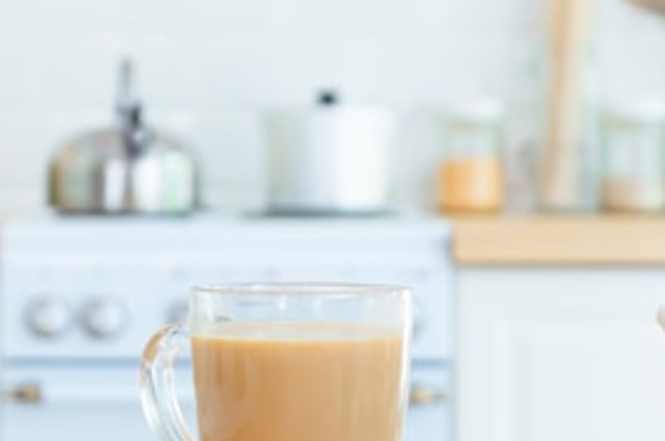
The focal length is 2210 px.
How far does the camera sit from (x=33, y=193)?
3.60 metres

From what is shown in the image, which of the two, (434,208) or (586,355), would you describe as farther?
(434,208)

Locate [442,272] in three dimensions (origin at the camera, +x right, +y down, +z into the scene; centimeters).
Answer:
(15, 7, 294)

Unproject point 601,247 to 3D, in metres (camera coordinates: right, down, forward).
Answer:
(0.36, 0.04, 2.95)

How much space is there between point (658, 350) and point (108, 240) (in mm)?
750

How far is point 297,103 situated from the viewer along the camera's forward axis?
3.61 m

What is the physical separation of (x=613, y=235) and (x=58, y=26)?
3.65 feet

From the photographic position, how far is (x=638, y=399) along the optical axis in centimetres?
296

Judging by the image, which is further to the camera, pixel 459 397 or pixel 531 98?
pixel 531 98

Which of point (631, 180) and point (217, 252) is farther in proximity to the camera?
point (631, 180)

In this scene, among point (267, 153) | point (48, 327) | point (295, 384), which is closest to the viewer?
point (295, 384)

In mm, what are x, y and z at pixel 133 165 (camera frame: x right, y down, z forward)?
(-281, -77, 3125)

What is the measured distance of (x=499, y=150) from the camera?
3.59 m

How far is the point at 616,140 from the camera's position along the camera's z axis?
11.5ft

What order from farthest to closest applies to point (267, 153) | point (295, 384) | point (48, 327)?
point (267, 153), point (48, 327), point (295, 384)

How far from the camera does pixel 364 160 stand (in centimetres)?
329

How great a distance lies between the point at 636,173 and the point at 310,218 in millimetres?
589

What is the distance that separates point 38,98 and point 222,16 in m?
0.33

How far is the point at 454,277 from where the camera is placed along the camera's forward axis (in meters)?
2.94

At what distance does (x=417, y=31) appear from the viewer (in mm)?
3645

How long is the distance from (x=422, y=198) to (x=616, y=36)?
42cm

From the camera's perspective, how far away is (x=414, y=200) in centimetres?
366

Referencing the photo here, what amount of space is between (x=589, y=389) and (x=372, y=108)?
2.34ft
